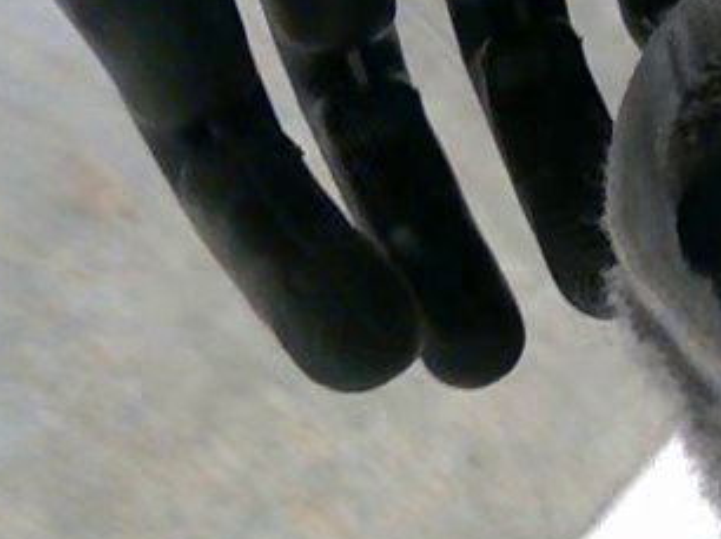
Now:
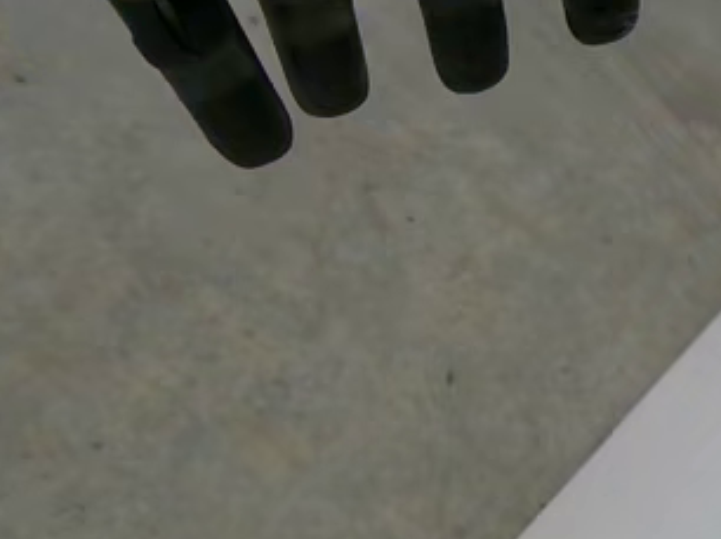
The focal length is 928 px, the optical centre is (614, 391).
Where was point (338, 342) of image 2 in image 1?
[381, 431]
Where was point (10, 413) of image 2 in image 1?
[106, 493]
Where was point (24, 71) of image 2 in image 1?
[130, 211]
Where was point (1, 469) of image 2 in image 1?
out of view
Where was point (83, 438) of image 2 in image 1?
[166, 515]
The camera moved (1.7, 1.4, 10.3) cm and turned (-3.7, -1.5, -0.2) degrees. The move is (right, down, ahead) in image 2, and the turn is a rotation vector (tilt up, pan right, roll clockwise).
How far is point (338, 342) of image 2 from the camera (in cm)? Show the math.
In image 1: (381, 431)
Lens distortion: small
Corrected for the turn = (381, 431) rotated by (3.7, 1.5, 0.2) degrees = (407, 370)
Parallax in x = 407 - 338 = 69 px
Pixels from centre = 407 - 614 = -207 px
Depth = (focal length * move right - pixels from centre * move ahead) / parallax = (928 * 1.7 - (-207) * 10.3) / 69 = (1577.6 - (-2132.1)) / 69 = 3709.7 / 69 = 53.8 cm
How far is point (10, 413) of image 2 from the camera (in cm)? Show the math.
In image 1: (106, 493)
Lens distortion: too large to triangulate
Depth by eye ≈ 49.7 cm
